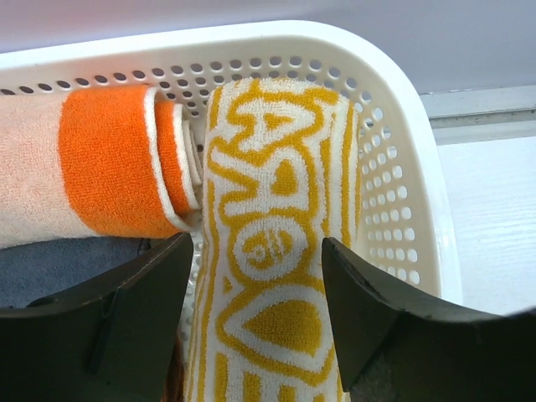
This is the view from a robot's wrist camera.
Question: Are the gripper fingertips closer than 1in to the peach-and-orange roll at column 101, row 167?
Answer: no

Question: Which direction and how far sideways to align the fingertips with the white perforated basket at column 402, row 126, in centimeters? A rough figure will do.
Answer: 7cm to the right

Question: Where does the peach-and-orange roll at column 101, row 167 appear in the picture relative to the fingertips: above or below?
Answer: above

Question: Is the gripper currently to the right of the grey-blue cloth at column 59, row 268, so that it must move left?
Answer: yes

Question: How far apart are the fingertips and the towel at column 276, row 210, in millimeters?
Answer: 18mm

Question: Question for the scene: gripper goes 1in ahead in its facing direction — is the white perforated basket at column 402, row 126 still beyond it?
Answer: yes

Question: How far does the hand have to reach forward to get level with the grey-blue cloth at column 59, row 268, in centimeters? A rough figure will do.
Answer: 1cm

